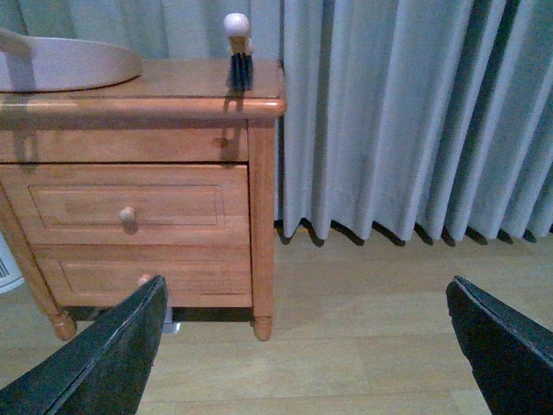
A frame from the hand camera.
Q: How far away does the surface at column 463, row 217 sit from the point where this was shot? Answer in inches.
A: 36.9 in.
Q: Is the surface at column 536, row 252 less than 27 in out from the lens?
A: No.
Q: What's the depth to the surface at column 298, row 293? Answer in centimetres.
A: 87.5 cm.
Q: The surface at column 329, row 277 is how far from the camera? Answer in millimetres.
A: 935 mm.
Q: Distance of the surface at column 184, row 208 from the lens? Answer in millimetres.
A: 547 mm.
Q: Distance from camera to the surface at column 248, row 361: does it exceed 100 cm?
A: No.
